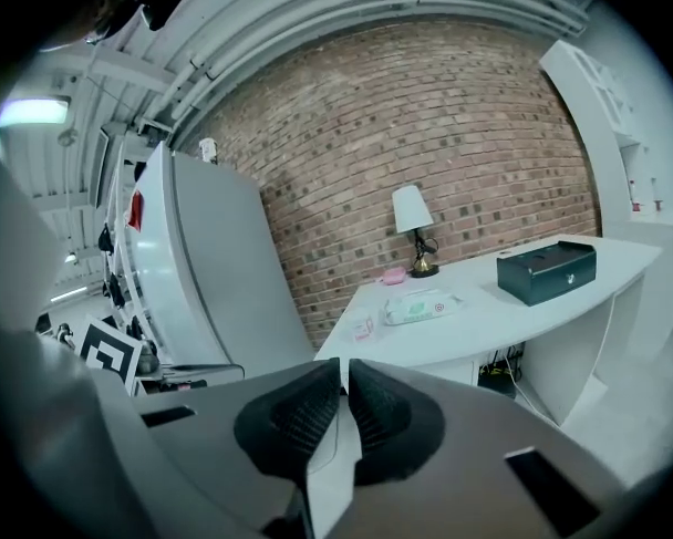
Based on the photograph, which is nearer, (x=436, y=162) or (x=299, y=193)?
(x=436, y=162)

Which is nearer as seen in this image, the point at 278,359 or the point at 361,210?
the point at 278,359

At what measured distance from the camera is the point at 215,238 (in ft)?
1.945

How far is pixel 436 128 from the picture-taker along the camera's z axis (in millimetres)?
656

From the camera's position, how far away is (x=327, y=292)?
1007mm

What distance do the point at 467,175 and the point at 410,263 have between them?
1.866ft

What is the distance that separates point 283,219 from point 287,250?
0.193m

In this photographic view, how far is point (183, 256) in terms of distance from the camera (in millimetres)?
455

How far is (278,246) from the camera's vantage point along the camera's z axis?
1.037m

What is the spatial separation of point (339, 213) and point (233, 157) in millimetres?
955

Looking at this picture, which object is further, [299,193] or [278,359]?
[299,193]

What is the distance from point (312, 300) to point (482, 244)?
3.380 ft

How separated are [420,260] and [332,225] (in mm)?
495

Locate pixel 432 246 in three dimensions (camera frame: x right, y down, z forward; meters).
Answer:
(0.495, -0.122, 0.795)

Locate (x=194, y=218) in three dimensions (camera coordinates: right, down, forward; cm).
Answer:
(-53.7, -19.5, 51.3)

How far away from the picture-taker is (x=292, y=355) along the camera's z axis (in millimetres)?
851

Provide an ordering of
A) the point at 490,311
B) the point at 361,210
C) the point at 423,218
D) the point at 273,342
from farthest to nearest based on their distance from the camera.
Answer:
the point at 361,210
the point at 273,342
the point at 423,218
the point at 490,311

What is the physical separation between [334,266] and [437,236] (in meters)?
0.581

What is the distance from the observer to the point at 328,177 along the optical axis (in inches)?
34.24

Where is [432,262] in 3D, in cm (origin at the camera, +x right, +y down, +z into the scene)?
(50.3, -3.6, 81.0)

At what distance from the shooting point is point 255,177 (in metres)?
0.991

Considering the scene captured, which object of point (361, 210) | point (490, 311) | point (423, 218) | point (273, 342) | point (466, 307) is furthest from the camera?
point (361, 210)

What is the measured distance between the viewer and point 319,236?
951 mm
